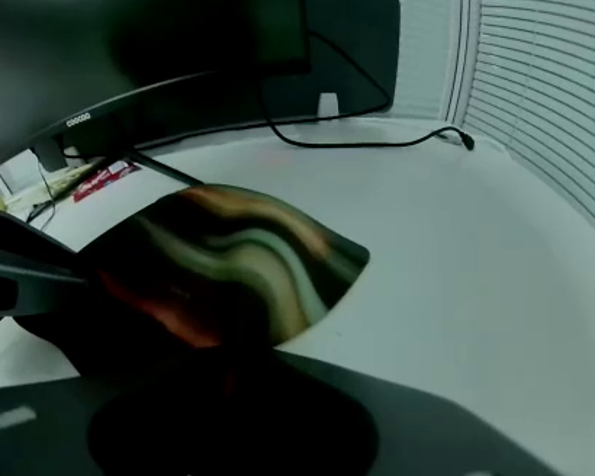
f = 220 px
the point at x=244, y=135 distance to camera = 14.0in.
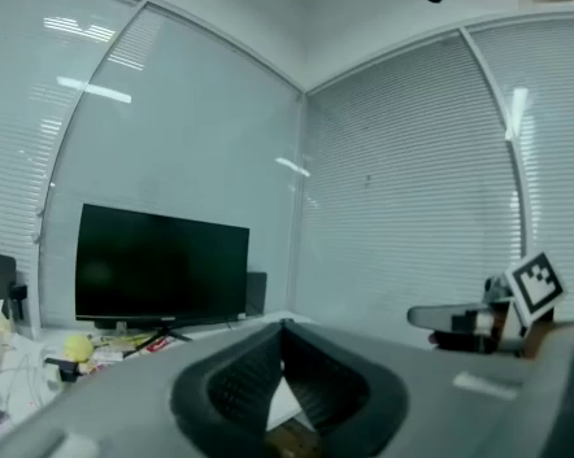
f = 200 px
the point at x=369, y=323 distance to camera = 32.7in.
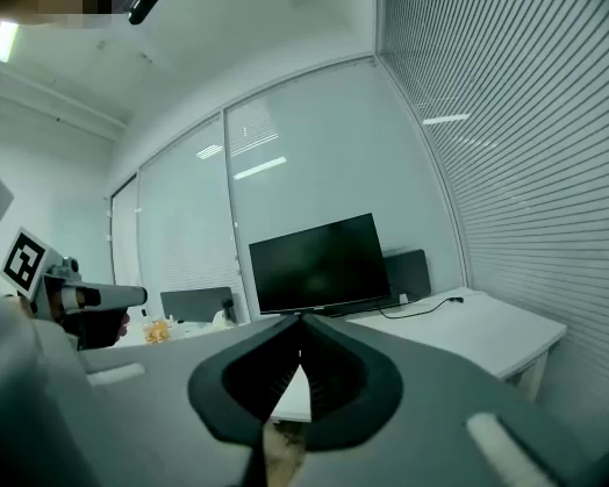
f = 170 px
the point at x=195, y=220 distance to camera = 43.2in.
